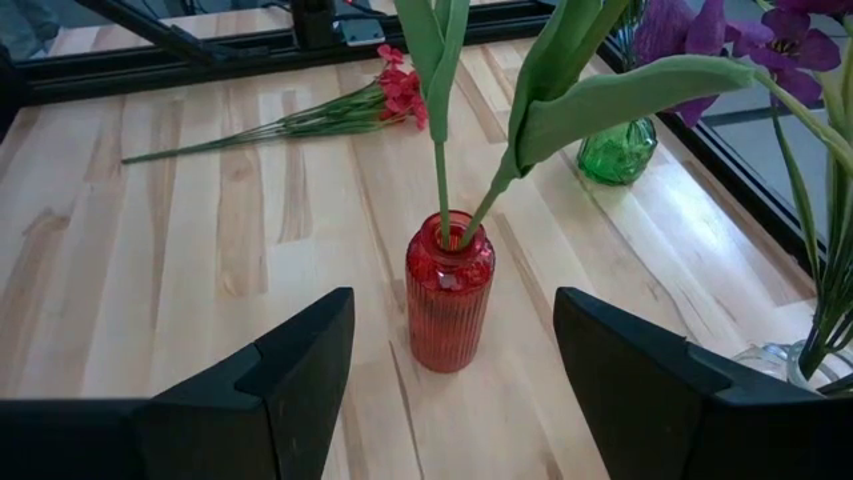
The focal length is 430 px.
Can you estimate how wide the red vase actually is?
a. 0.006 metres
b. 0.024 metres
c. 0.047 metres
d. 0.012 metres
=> c
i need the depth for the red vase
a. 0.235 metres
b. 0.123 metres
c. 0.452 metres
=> a
